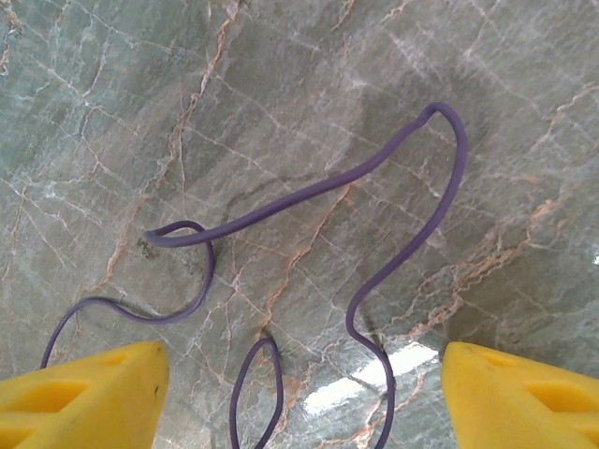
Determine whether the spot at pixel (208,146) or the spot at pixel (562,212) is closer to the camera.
spot at pixel (562,212)
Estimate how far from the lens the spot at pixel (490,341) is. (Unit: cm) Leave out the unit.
9.3
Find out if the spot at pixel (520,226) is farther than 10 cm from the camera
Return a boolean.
False
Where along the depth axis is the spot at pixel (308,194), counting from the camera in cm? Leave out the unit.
9.7
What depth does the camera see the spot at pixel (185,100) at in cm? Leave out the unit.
10.1
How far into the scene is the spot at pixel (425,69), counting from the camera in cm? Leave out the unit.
8.2
